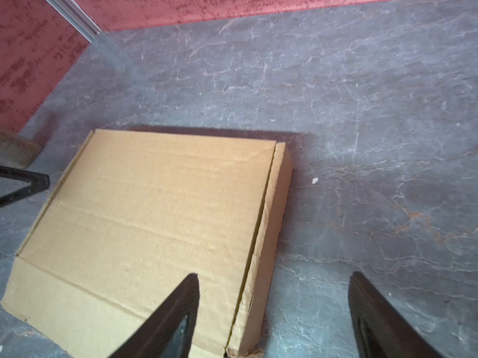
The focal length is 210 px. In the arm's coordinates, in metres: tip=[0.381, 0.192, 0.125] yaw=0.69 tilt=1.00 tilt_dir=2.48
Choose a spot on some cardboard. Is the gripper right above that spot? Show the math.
Cardboard: pixel (163, 206)
Where the gripper would land: (308, 286)
Error right in the picture ≈ -0.128 m
Error up in the picture ≈ 0.066 m
Picture right, in the arm's axes = (cos(yaw), sin(yaw)) = (cos(0.69), sin(0.69)) = (0.771, 0.637)
Picture up, in the arm's axes = (-sin(yaw), cos(yaw)) = (-0.637, 0.771)
Move = error right * picture right + error up * picture up = -0.128 * (0.771, 0.637) + 0.066 * (-0.637, 0.771) = (-0.141, -0.031) m
Target = tip + move = (0.381, 0.192) + (-0.141, -0.031) = (0.240, 0.161) m
Length of the move = sqrt((-0.141)^2 + (-0.031)^2) = 0.144 m
Lined up (within 0.02 m)? 0.144 >= 0.02, so no
